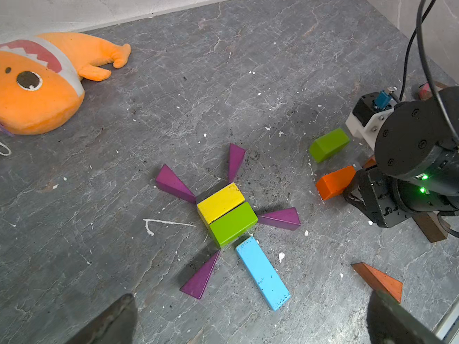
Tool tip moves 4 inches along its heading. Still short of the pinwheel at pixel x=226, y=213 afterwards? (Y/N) Y
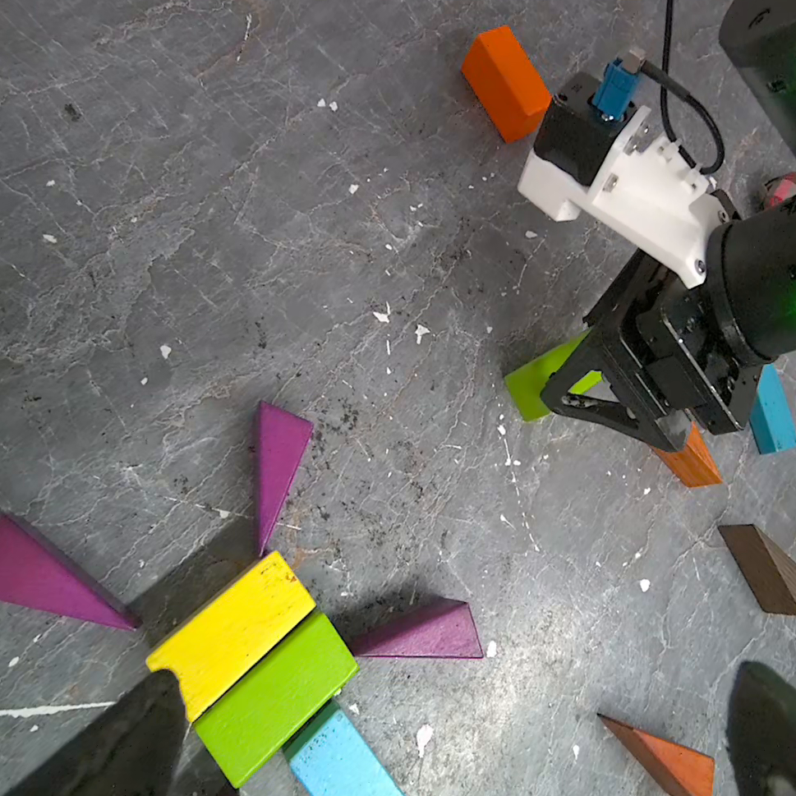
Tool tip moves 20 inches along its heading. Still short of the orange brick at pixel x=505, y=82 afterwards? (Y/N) N
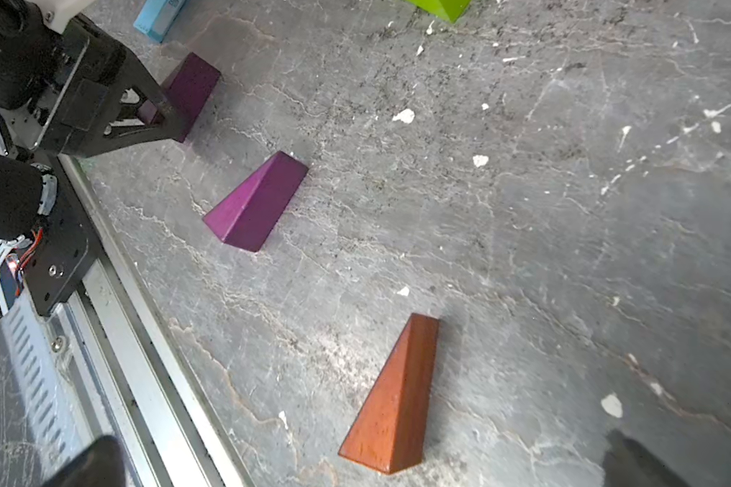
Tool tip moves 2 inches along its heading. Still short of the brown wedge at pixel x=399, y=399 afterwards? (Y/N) Y
